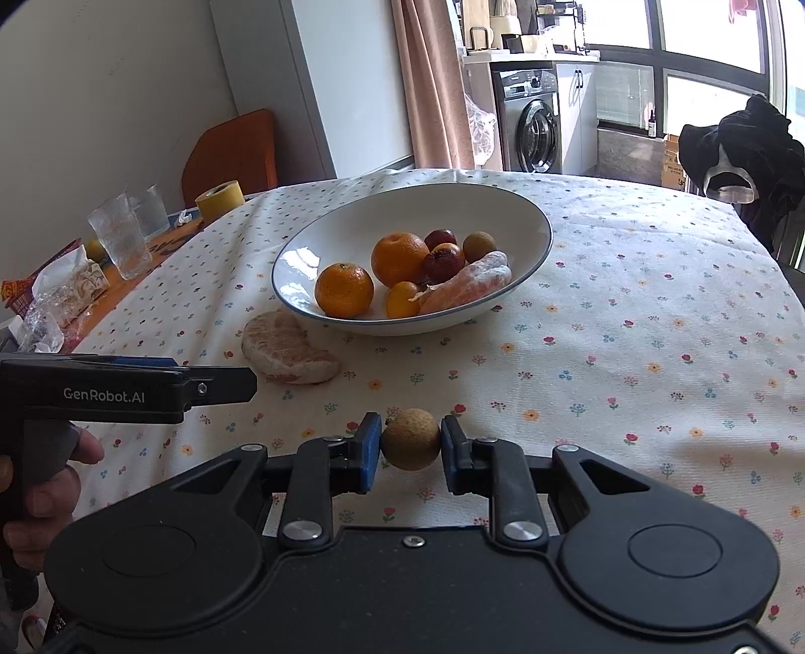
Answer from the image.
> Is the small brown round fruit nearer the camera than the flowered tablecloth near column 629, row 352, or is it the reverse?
small brown round fruit
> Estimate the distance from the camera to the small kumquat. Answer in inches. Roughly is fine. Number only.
9
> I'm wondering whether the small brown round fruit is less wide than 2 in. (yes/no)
yes
